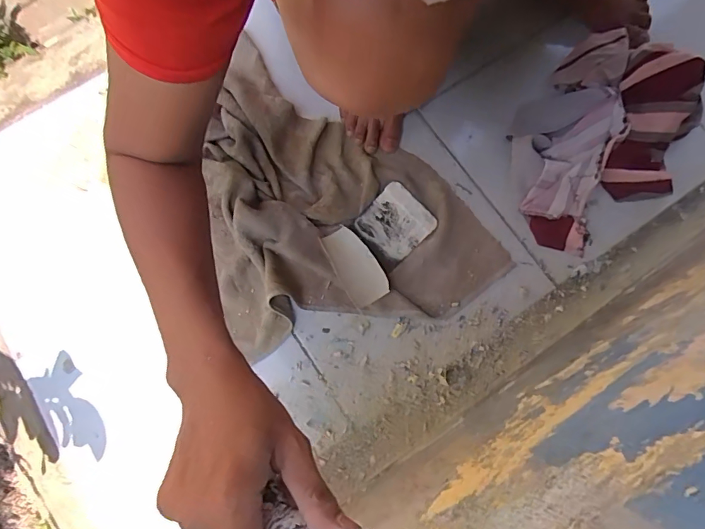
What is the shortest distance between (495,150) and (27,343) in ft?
2.157

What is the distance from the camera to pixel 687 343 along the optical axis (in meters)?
0.301

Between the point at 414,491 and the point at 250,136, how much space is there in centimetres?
45.0

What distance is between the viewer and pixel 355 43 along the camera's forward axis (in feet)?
0.880

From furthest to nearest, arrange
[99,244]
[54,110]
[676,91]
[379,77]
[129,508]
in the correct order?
[99,244], [54,110], [676,91], [129,508], [379,77]

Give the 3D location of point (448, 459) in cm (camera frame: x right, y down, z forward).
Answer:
(8.6, 17.4, 40.5)

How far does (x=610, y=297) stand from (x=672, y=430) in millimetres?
370

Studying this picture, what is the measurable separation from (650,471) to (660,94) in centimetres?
54.5

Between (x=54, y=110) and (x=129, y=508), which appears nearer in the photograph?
(x=129, y=508)

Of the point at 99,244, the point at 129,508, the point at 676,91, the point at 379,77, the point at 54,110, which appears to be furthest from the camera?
the point at 99,244

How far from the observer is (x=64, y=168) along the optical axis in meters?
0.648

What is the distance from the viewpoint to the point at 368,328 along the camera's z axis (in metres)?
0.550

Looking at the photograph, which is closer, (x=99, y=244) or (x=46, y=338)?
(x=46, y=338)

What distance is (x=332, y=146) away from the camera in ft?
1.977

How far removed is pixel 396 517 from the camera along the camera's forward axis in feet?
1.182

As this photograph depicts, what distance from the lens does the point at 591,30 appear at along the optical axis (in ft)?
2.071

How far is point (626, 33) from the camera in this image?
1.973 feet

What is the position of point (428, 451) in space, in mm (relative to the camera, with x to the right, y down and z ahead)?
(78, 193, 465)

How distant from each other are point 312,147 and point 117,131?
0.286m

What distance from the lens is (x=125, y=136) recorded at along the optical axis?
0.354 m

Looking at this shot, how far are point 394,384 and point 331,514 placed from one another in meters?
0.318

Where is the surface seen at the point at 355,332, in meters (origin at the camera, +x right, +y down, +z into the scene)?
(0.004, 0.083, 0.549)

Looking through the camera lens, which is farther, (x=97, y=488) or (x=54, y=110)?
(x=54, y=110)
